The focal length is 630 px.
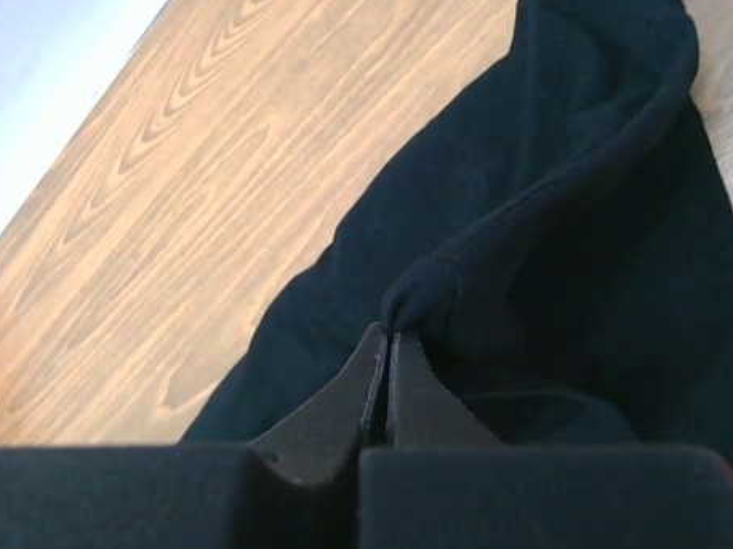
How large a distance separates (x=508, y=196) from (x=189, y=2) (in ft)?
0.954

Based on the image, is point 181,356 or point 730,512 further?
point 181,356

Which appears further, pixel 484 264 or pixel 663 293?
pixel 663 293

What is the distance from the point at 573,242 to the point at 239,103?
0.248 meters

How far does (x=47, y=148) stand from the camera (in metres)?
0.549

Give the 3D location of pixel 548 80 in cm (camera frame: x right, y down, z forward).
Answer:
(8.1, -8.7, 27.2)

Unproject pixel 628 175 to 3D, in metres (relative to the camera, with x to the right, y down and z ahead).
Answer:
(0.112, -0.042, 0.260)

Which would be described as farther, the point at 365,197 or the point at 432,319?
the point at 365,197

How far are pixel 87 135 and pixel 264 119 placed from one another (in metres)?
0.196

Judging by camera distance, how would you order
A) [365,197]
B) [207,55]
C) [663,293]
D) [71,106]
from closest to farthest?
[663,293], [365,197], [207,55], [71,106]

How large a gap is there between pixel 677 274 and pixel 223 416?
283 mm

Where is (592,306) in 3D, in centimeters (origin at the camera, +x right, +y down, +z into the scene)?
(10.1, 1.4, 27.4)

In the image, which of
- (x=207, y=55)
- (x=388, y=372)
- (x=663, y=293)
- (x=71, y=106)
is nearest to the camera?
(x=388, y=372)

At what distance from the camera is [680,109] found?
0.824 ft

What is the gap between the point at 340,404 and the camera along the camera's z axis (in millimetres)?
98

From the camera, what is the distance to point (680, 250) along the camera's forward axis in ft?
0.839

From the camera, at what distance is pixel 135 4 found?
18.52 inches

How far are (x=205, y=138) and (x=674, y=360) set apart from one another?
327 millimetres

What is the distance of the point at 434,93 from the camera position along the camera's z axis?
13.10 inches

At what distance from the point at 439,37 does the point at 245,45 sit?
14.6cm

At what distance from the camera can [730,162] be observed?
25.1cm

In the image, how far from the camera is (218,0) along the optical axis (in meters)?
0.427

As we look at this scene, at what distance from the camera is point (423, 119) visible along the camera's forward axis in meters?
0.337
